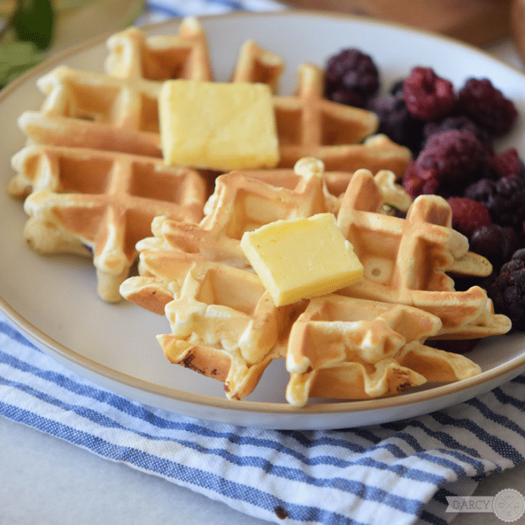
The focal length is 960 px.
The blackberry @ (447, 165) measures 0.021 m across.
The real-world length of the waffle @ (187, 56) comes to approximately 0.113 m.
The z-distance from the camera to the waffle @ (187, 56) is 0.300 m.
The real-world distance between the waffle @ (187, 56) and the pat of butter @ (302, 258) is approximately 0.107 m.
